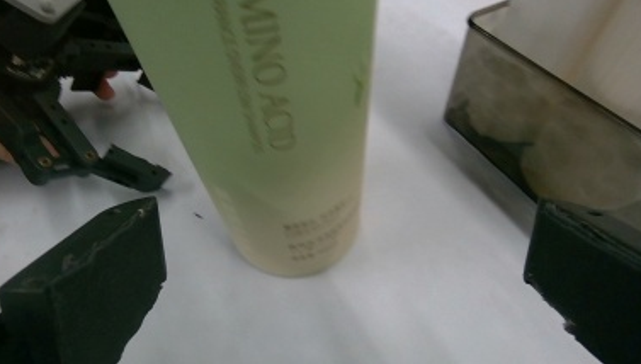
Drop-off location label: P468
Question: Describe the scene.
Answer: A pale green container with printed lettering stands on a white surface between two dark gripper jaws. To the right is a see-through, smoky-tinted box with pale contents, and at the upper left is a dark mechanical device.

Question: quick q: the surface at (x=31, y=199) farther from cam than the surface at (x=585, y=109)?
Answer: yes

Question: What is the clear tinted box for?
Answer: It is normally used for holding or storing things.

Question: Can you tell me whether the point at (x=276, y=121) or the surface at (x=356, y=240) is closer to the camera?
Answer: point at (x=276, y=121)

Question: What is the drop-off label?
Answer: The drop-off label is P468.

